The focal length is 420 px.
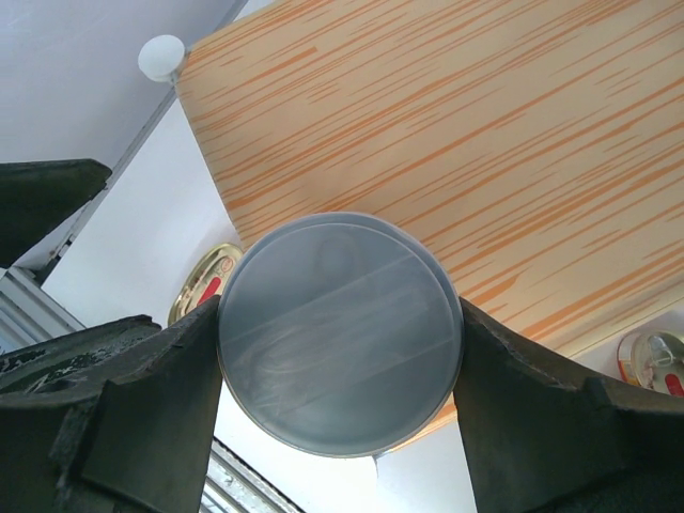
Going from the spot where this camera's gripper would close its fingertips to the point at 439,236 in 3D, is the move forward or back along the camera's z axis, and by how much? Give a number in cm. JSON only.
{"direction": "forward", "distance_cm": 9.3}

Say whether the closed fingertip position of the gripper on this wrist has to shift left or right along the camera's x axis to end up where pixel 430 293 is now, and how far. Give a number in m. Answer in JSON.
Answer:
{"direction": "right", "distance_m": 0.026}

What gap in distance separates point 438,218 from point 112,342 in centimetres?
17.7

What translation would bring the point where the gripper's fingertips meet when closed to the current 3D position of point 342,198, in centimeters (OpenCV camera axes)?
(0.0, -5.3, 10.8)

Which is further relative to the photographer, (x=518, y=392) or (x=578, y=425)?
(x=518, y=392)

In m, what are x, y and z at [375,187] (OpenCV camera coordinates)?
(0.018, -0.042, 0.257)

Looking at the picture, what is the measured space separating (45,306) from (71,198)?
553 mm

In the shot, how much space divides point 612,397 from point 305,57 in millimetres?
284

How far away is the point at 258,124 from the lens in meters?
0.280

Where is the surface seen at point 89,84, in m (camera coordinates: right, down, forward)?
(-0.381, -0.254, 0.613)

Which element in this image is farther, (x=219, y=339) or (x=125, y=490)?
(x=219, y=339)

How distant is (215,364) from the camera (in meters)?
0.122

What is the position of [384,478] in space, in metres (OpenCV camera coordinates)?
(0.047, 0.269, 0.503)

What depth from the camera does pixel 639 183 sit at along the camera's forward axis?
23.2cm

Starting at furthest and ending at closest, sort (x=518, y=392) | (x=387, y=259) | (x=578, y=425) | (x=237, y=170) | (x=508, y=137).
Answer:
(x=237, y=170) → (x=508, y=137) → (x=387, y=259) → (x=518, y=392) → (x=578, y=425)

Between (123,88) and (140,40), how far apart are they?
0.259ft

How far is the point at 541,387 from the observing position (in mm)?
76

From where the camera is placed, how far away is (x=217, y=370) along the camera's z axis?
0.404ft

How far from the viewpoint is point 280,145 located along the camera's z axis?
0.897 ft

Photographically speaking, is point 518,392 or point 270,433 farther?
point 270,433

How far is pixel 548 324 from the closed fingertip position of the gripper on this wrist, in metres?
0.131

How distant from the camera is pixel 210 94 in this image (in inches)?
11.43

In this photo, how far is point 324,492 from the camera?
51.2cm

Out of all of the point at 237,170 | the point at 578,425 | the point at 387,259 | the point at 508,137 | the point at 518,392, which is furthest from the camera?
the point at 237,170

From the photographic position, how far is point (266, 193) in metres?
0.266

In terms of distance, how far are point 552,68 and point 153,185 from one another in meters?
0.580

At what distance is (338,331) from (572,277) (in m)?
0.162
